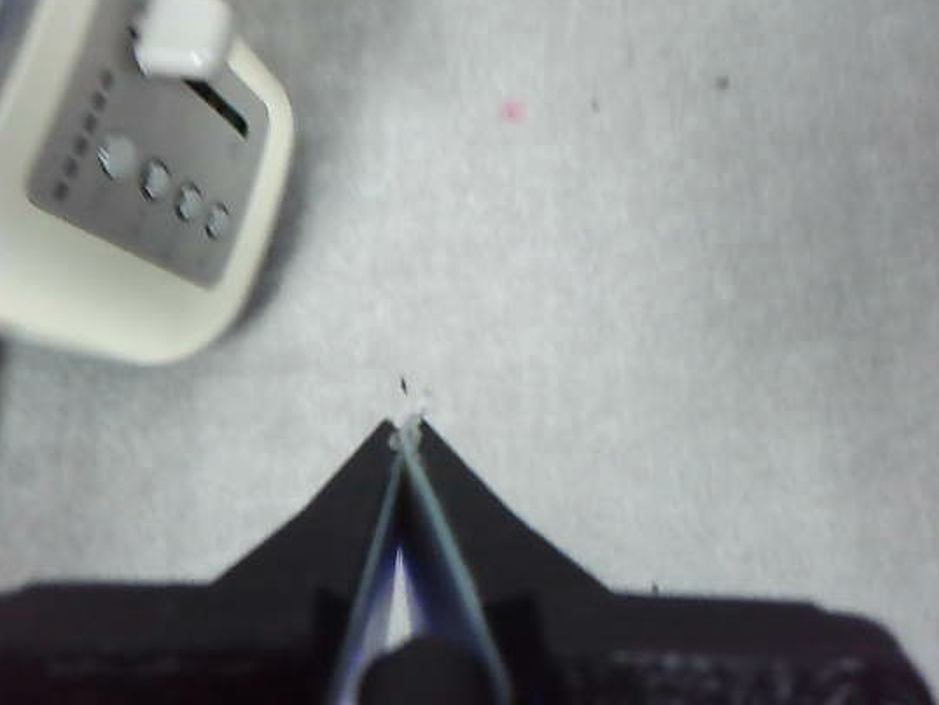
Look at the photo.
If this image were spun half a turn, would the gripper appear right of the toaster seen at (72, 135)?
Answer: No
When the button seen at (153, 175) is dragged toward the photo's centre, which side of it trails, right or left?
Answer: Left
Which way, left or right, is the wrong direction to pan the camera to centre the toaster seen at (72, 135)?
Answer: Right
